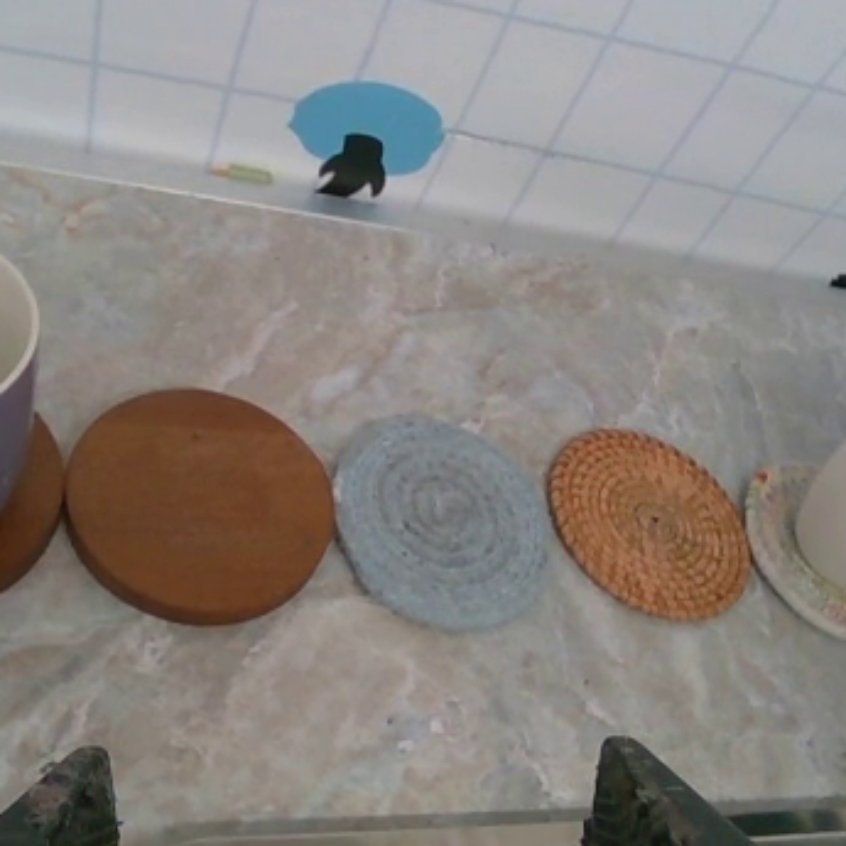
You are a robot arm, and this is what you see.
* **the pale woven coaster @ (x=785, y=562) L/R of the jaws:** Right.
* **fingers to the pale woven coaster @ (x=785, y=562) forward along the approach axis:** 326 mm.
